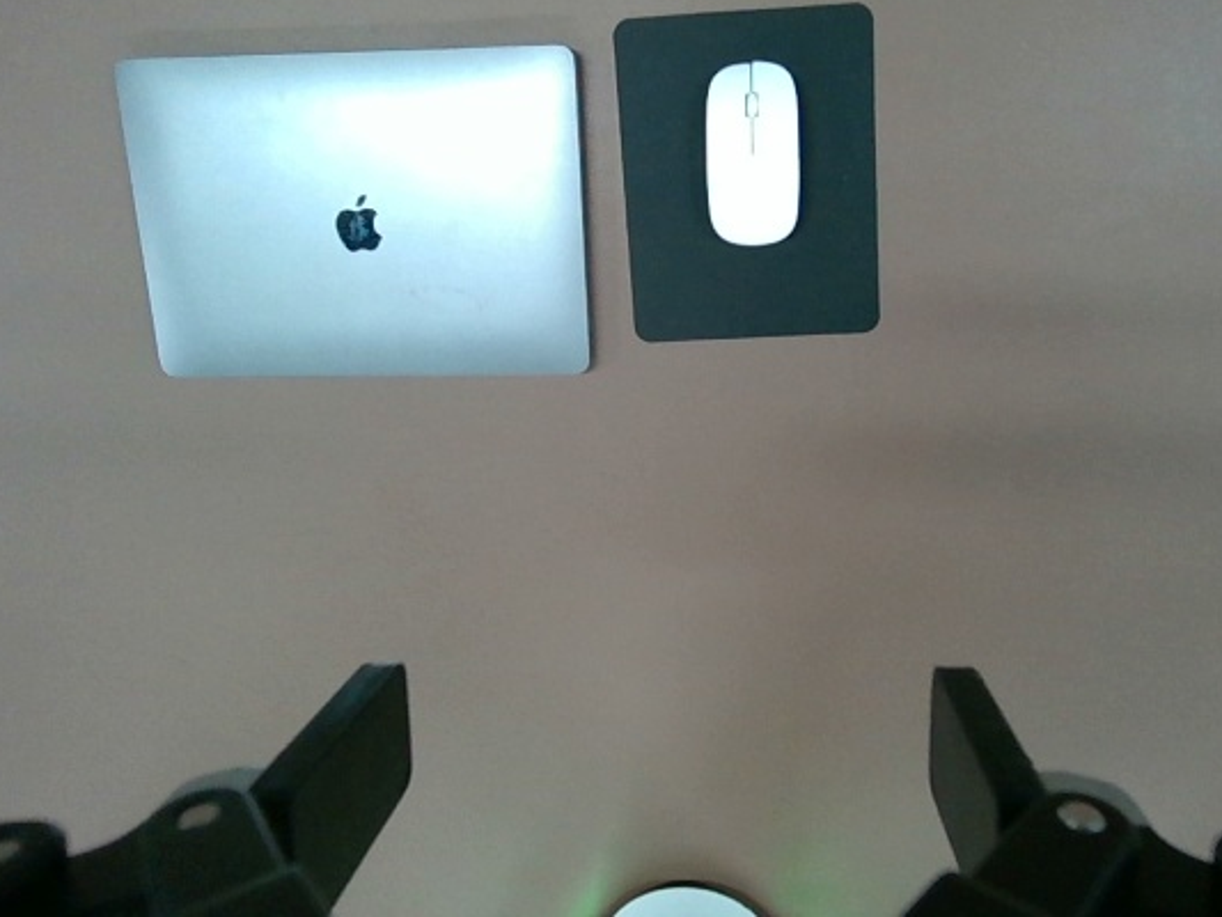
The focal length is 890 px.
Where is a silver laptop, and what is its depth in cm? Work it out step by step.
Location: (354, 212)
Opposite edges: (138, 223), (580, 208)
Size in the image = √((580 - 138)² + (223 - 208)²) = 442 px
Physical size ≈ 30.5 cm
Distance = focal length · physical size / size in the image = 890 · 30.5 / 442 = 61.4 cm
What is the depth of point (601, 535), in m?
0.636
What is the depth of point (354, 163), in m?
0.582
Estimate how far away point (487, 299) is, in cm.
59.7
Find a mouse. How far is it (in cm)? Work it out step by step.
Location: (750, 92)
Opposite edges: (753, 60), (753, 246)
Size in the image = 246 - 60 = 186 px
Physical size ≈ 11.6 cm
Distance = focal length · physical size / size in the image = 890 · 11.6 / 186 = 55.5 cm
